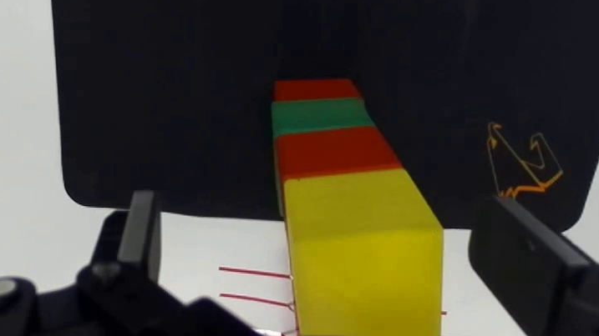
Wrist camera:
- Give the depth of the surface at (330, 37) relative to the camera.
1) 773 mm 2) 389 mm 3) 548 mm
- 2
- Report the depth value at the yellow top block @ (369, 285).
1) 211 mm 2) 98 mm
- 1
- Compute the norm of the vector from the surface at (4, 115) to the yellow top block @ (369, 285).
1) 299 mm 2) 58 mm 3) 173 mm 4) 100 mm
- 1
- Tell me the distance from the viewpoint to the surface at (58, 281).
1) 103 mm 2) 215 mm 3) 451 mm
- 3
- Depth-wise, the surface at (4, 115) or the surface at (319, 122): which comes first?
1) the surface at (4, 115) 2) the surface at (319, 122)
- 2
